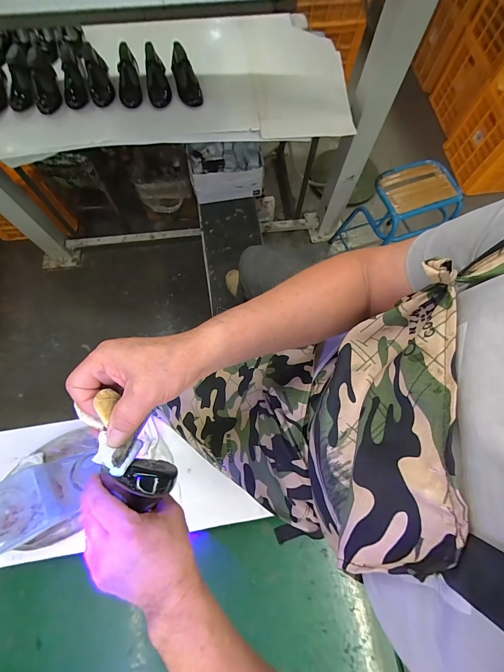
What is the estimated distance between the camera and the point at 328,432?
0.301 m

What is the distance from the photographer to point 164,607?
0.928 feet

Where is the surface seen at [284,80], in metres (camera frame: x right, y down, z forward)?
(0.106, -0.831, 0.965)

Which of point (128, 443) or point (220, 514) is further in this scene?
point (220, 514)

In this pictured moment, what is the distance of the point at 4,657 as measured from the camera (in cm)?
55.0

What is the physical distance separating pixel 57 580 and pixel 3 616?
102 millimetres

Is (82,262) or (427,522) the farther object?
(82,262)

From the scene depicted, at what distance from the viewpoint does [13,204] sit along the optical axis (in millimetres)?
1260

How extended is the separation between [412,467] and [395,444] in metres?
0.022

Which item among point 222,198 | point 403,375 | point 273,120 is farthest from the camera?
point 222,198

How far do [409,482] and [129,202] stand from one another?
191.5 cm

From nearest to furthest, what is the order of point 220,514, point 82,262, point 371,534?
point 371,534
point 220,514
point 82,262

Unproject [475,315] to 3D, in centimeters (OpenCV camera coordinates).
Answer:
(15.0, -1.4, 19.9)

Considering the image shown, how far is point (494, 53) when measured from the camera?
136.5 cm

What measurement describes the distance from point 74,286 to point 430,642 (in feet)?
5.771

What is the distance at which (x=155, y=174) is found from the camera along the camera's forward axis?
1572 mm

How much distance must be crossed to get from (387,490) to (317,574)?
1.806 feet

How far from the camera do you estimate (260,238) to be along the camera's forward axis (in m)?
1.275

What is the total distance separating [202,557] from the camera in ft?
1.903

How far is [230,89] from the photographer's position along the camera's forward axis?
901 mm

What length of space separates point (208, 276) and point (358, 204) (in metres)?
1.007

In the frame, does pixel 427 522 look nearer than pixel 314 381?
Yes

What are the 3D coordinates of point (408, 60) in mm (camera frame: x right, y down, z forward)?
(448, -788, 846)
